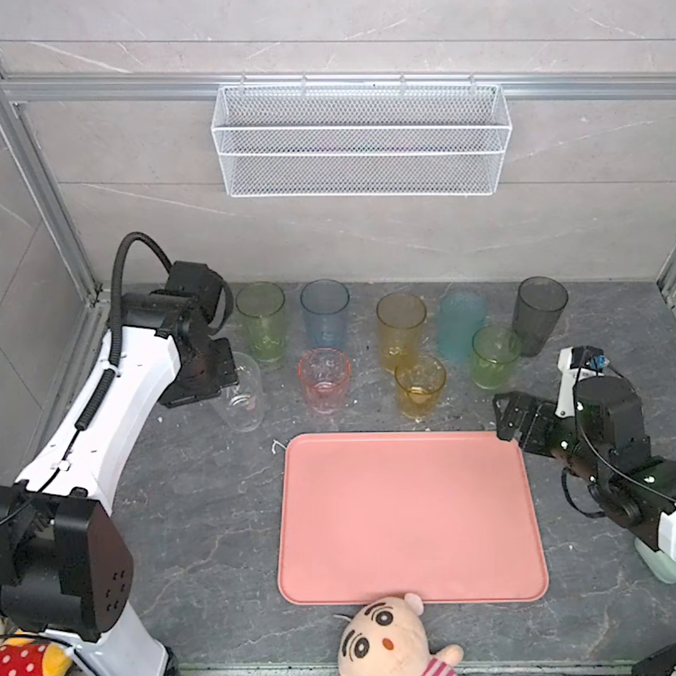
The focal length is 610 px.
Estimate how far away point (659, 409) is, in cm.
105.1
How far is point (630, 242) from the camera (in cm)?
120.4
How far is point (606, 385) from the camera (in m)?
0.657
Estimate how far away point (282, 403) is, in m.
1.063
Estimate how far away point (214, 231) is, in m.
1.161
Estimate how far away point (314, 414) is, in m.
1.042
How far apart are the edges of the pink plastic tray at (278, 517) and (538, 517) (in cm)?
39.1
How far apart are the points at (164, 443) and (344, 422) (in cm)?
30.1
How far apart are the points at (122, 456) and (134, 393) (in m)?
0.054
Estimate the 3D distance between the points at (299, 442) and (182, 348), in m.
0.428
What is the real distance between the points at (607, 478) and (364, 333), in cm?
59.9
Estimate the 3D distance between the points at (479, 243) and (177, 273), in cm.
69.7
